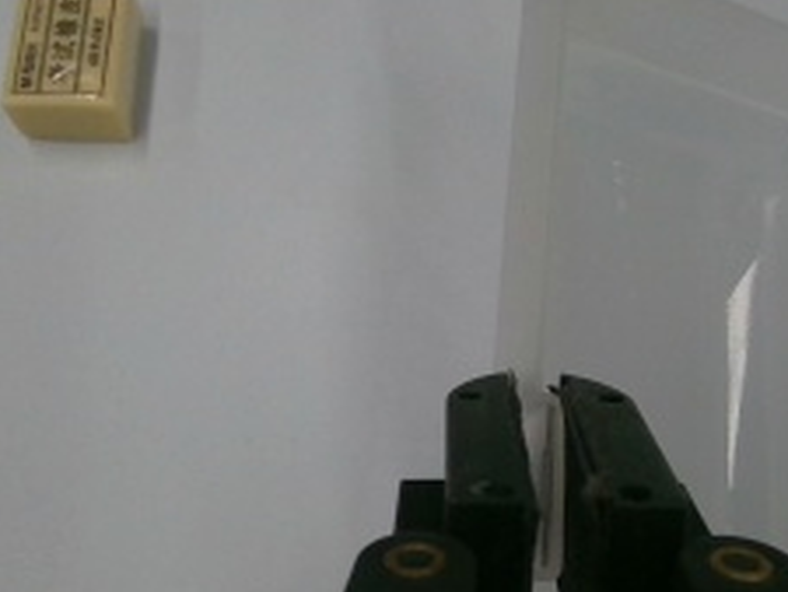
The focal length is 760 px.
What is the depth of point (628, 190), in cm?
11.8
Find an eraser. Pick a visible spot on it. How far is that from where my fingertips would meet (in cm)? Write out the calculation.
Where the fingertips would meet: pixel (518, 426), depth ≈ 11.2 cm
Eraser: pixel (75, 43), depth ≈ 15.9 cm
Ahead = object depth - fingertip depth = 15.9 - 11.2 = 4.7 cm
Right of the fingertips ≈ -8.9 cm
Down from the fingertips ≈ -7.8 cm
Straight-line distance = sqrt(ahead^2 + right^2 + down^2) = sqrt(4.7^2 + (-8.9)^2 + (-7.8)^2) = 12.7 cm
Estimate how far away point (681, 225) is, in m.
0.118
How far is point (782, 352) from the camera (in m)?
0.115
